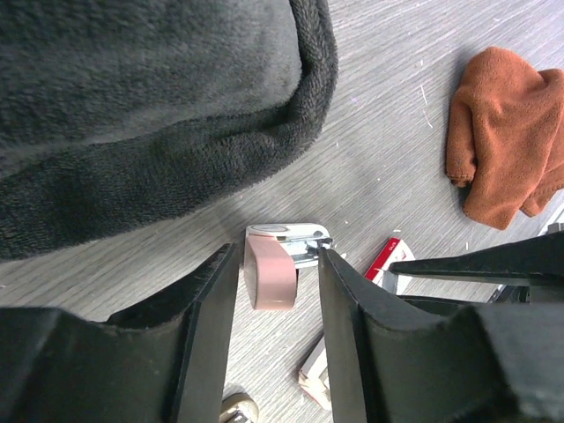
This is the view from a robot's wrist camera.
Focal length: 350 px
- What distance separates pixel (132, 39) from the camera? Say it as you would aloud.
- Six centimetres.
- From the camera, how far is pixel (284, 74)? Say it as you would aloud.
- Eleven centimetres.
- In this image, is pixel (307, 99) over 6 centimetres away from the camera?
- Yes.
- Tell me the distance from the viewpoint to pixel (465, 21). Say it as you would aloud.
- Thirty centimetres.
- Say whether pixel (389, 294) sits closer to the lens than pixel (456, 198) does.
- Yes.
